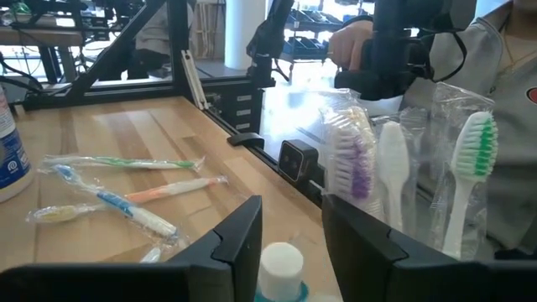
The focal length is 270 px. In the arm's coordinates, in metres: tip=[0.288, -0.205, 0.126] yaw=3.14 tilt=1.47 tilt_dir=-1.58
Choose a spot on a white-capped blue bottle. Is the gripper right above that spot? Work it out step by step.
White-capped blue bottle: pixel (281, 270)
Where the gripper would land: (281, 289)
Offset right in the picture ~ -0.001 m
Offset up in the picture ~ 0.007 m
Picture right, in the arm's axes = (cos(yaw), sin(yaw)) = (cos(3.14), sin(3.14)) = (-1.000, 0.002)
Picture up, in the arm's axes = (-sin(yaw), cos(yaw)) = (-0.002, -1.000)
Move = offset right * picture right + offset up * picture up = -0.001 * (-1.000, 0.002) + 0.007 * (-0.002, -1.000) = (0.001, -0.007) m
New position = tip + move = (0.288, -0.205) + (0.001, -0.007) = (0.289, -0.212) m
Distance to move = sqrt(0.001**2 + (-0.007)**2) = 0.007 m
Lined up (within 0.02 m)? 0.007 < 0.02, so yes
